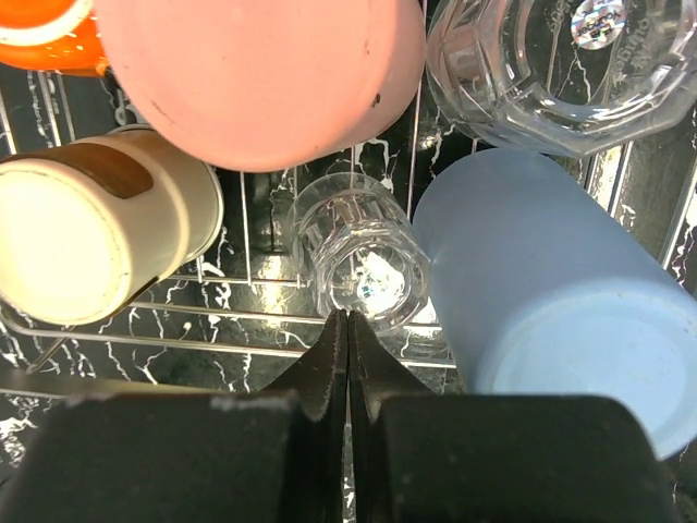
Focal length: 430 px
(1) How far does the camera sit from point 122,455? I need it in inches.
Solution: 1.2 in
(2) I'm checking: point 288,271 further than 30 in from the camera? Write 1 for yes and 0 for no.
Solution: 0
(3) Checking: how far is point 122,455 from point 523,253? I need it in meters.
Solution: 0.108 m
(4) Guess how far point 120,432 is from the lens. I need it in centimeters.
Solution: 3.2 cm
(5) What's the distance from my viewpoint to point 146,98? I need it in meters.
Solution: 0.088 m
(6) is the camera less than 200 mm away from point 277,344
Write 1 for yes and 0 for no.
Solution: 0
